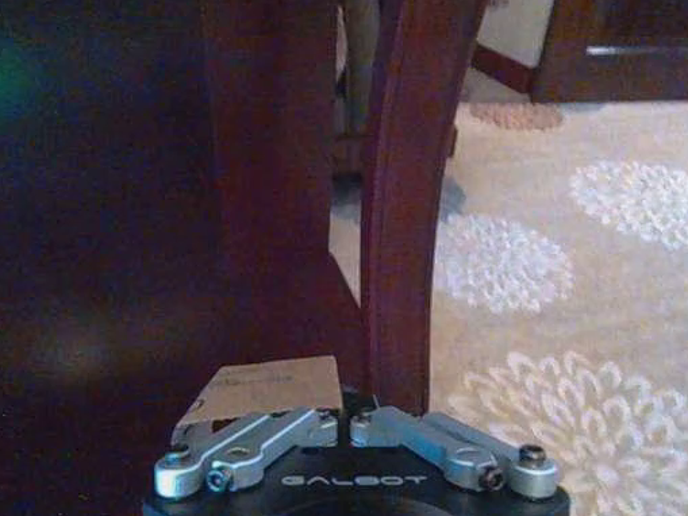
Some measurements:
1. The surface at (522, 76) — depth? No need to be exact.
1.93 m
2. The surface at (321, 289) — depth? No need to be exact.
0.86 m
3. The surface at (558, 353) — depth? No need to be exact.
0.88 m
